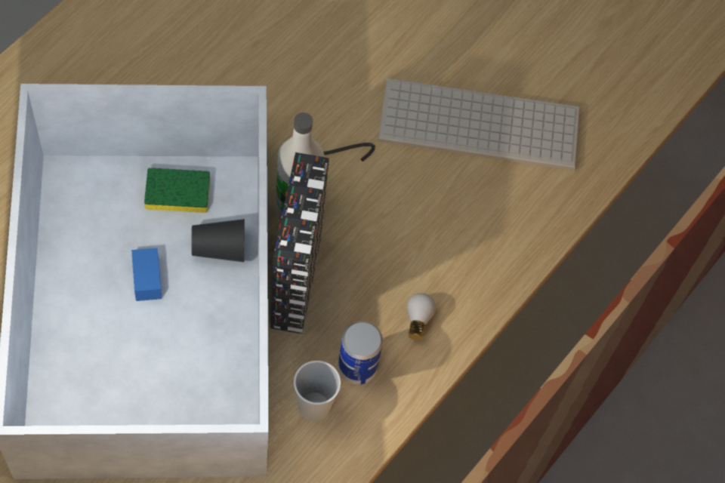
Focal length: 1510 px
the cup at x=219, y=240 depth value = 2.53m
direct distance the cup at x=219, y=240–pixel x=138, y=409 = 0.31m
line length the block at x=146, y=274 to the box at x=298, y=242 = 0.35m
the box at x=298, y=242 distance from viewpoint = 2.30m
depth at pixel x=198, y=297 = 2.55m
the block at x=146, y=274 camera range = 2.52m
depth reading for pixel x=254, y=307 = 2.55m
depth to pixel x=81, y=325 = 2.52m
